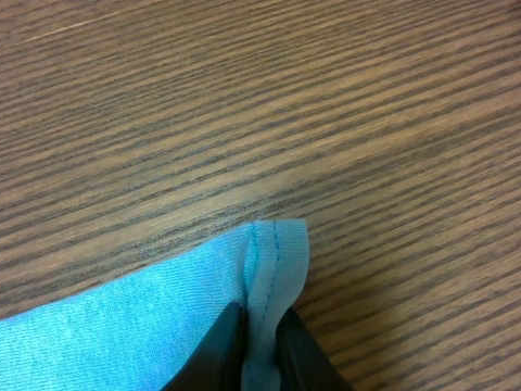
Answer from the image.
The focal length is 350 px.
[INFO] in-plane offset from the gripper's centerline to the blue cloth @ (x=107, y=340): 4.1 cm to the left and 0.5 cm down.
[INFO] camera-to-blue cloth @ (x=107, y=340) distance: 9.5 cm.
